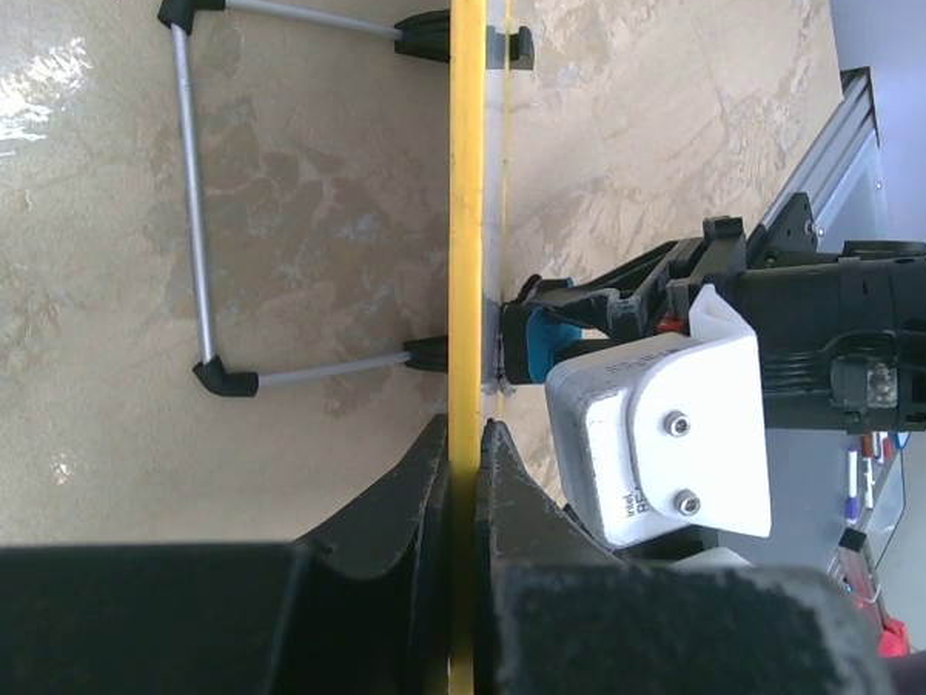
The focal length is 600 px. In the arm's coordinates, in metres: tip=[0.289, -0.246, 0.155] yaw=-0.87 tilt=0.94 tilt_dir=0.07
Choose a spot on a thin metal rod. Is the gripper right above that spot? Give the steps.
Thin metal rod: at (234, 0)
Spot straight below the gripper: (265, 350)
Gap right in the image ~ -0.010 m
Gap up in the image ~ 0.138 m
Image right, in the arm's axes = (cos(yaw), sin(yaw)) = (cos(-0.87), sin(-0.87)) = (0.645, -0.764)
Image up, in the arm's axes = (-sin(yaw), cos(yaw)) = (0.764, 0.645)
Move = gap right * image right + gap up * image up = -0.010 * (0.645, -0.764) + 0.138 * (0.764, 0.645) = (0.099, 0.097) m
Goal = tip + move = (0.289, -0.246) + (0.099, 0.097) = (0.388, -0.149) m
Distance to move = sqrt(0.099**2 + 0.097**2) = 0.139 m
Lined up (within 0.02 m)? 0.139 >= 0.02, so no
